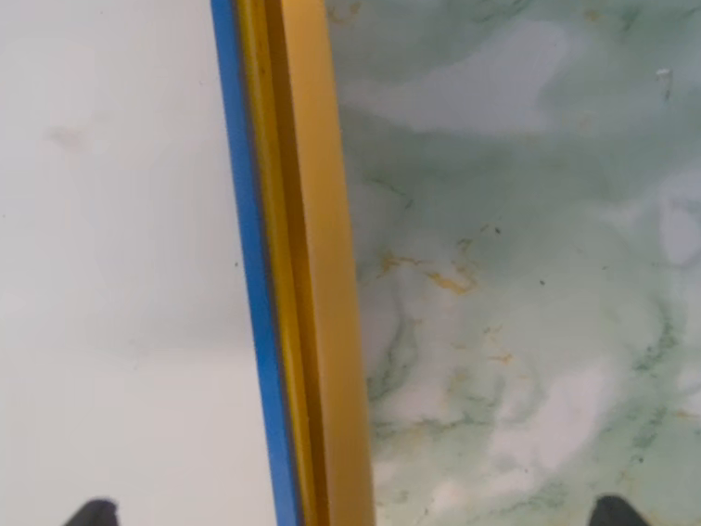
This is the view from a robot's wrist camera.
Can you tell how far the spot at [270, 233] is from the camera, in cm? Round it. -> It's about 15 cm away.
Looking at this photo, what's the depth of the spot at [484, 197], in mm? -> Looks like 176 mm.
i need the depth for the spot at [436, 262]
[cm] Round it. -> It's about 18 cm away.
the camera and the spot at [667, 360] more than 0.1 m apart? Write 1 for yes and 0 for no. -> 1
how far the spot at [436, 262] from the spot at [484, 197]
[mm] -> Just about 22 mm.
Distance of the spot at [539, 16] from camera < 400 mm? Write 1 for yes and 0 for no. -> 1
